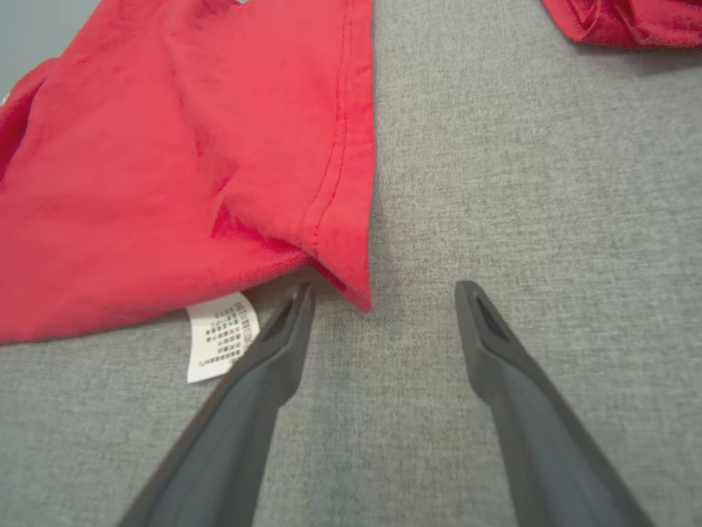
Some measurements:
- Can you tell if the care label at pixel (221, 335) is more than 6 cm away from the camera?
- Yes
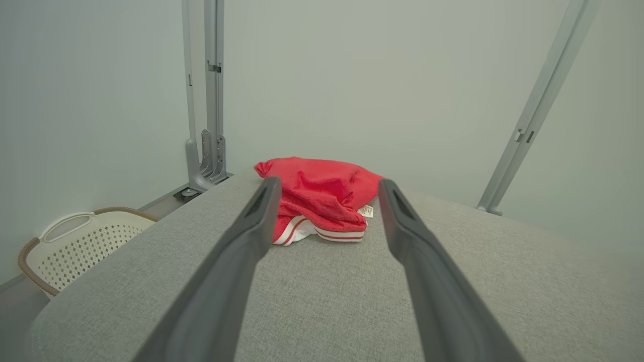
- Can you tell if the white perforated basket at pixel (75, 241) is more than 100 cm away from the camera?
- No
